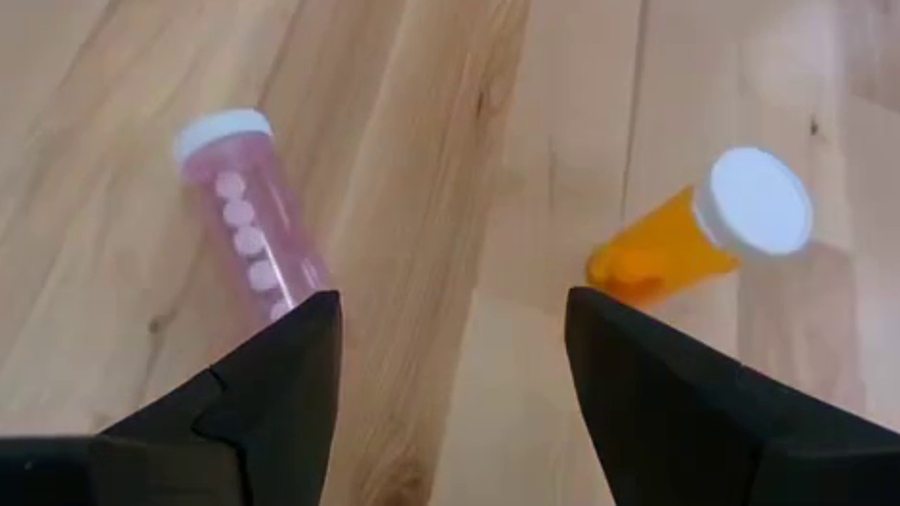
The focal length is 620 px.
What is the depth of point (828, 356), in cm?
19.9
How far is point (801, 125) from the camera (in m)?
0.238
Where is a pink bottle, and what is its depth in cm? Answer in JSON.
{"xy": [227, 159], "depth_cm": 16.7}
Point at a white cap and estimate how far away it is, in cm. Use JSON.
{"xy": [754, 207], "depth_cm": 13.6}
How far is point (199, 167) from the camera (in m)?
0.168
